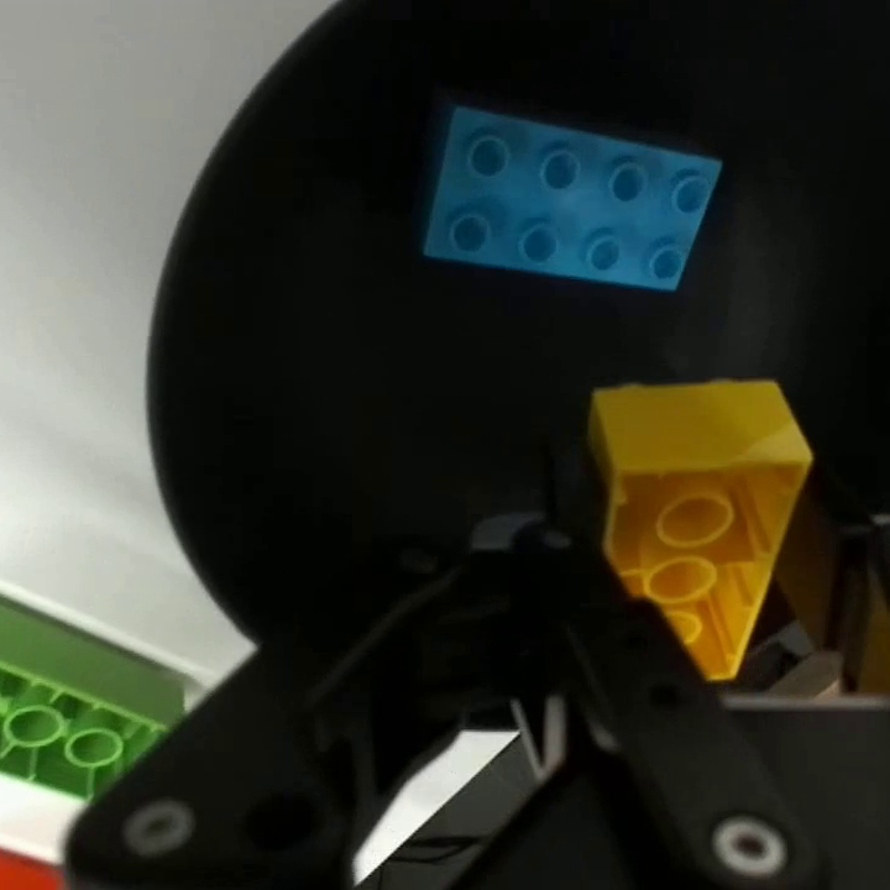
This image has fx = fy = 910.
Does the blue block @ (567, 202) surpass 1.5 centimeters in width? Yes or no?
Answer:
yes
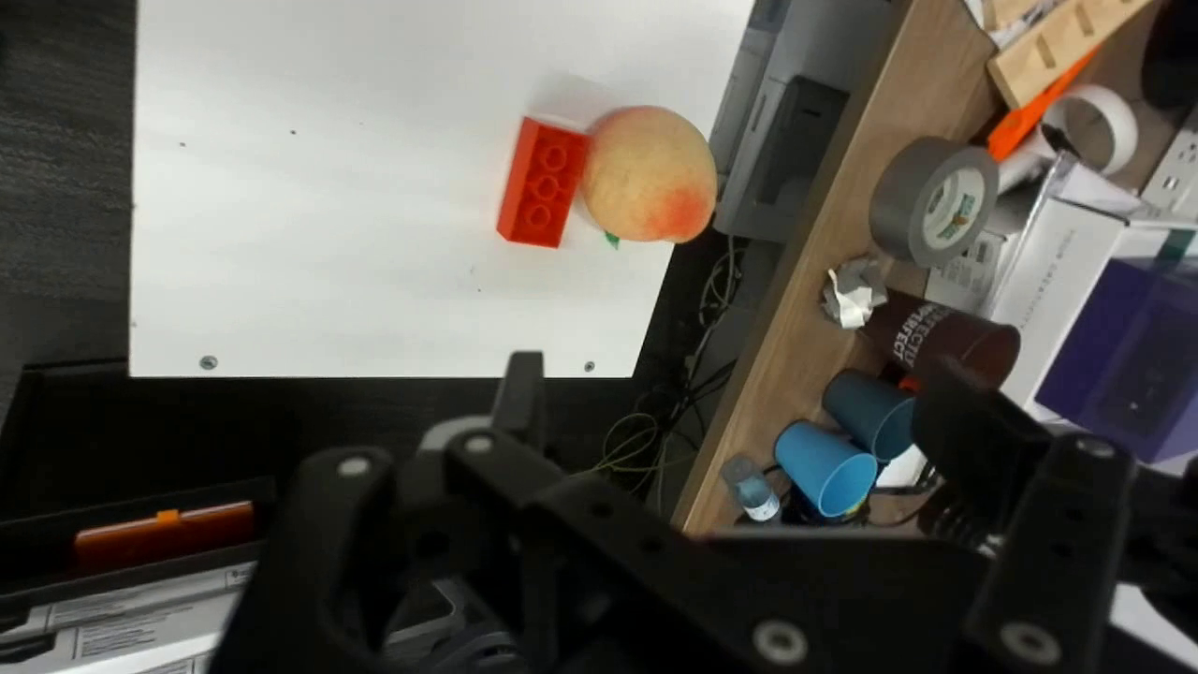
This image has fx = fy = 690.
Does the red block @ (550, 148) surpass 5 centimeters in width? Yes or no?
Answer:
no
